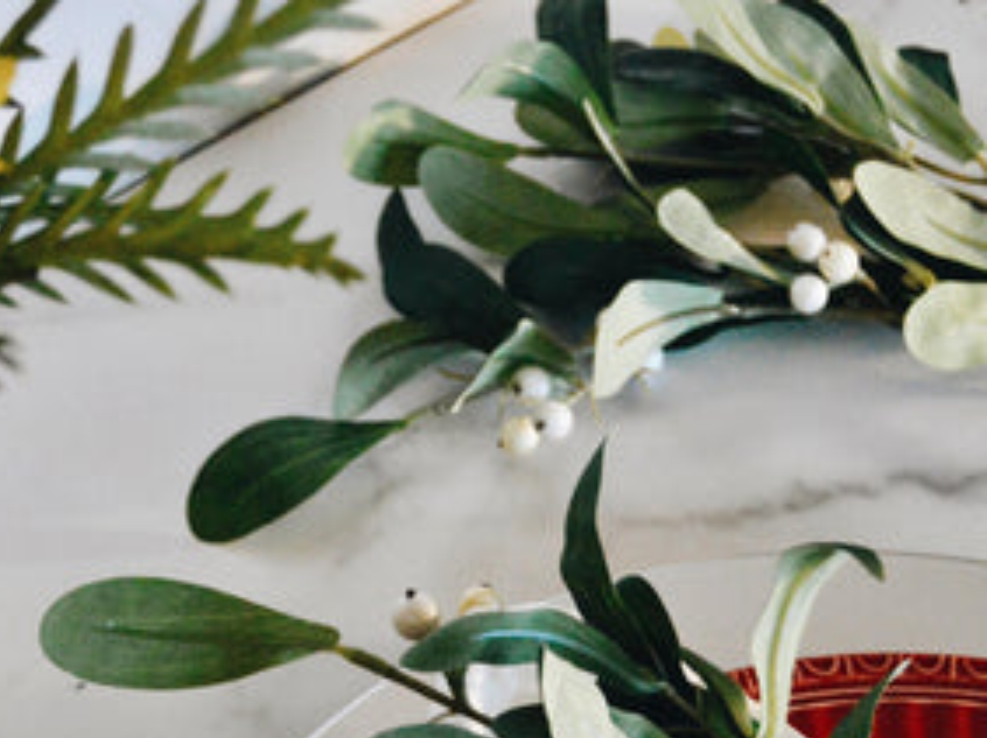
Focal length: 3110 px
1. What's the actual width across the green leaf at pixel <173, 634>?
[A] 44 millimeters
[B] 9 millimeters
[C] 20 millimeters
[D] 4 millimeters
[C] 20 millimeters
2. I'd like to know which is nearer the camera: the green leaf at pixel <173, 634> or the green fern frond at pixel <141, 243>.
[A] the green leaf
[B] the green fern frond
[B] the green fern frond
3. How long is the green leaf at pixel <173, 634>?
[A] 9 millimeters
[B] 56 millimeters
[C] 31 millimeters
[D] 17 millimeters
[B] 56 millimeters
